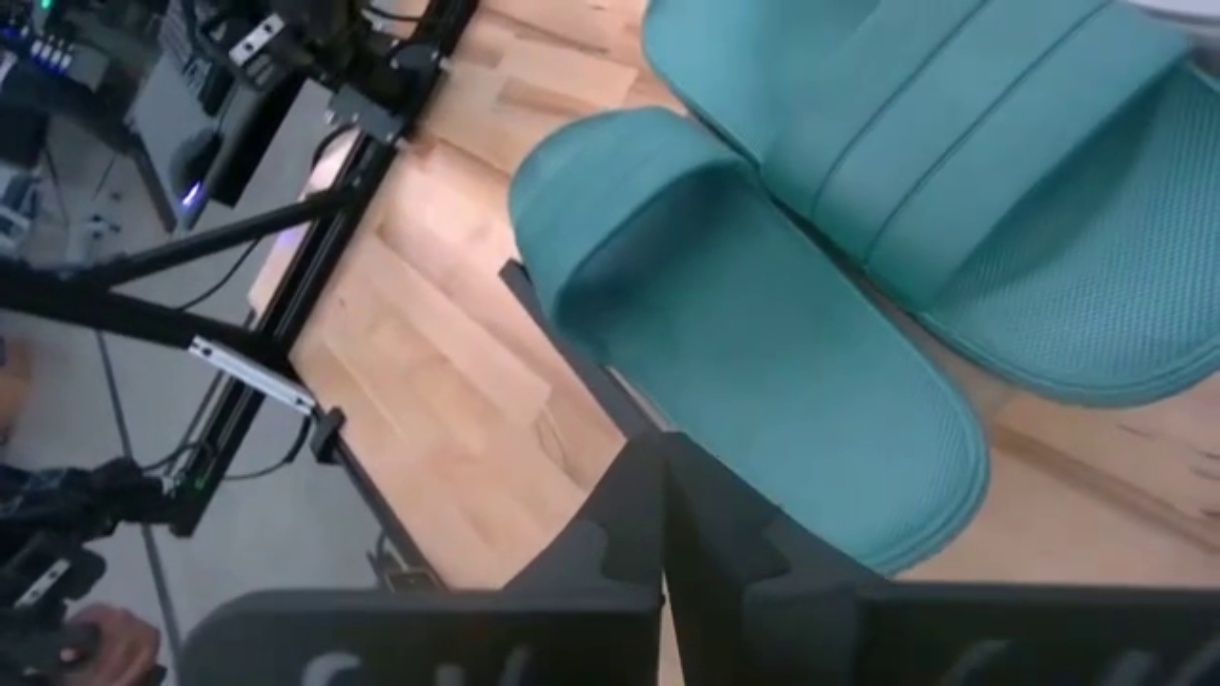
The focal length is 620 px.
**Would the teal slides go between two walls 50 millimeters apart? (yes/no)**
no

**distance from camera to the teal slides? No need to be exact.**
235 millimeters

